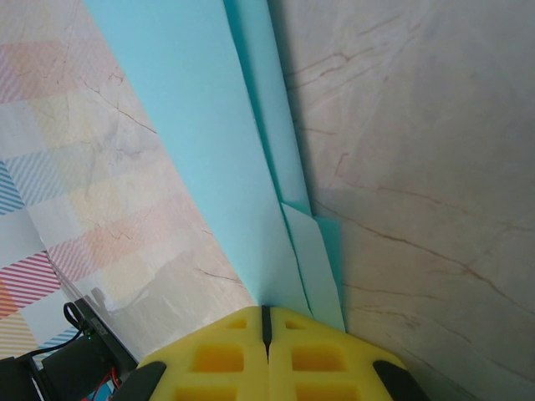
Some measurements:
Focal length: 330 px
How should the jaws travel relative to themselves to get to the plane located at <219, 142> in centimetres? No need to be exact. Use a full sentence. Answer: Getting the fingertips onto the plane located at <219, 142> requires moving 1 cm left, 5 cm up and 1 cm forward.
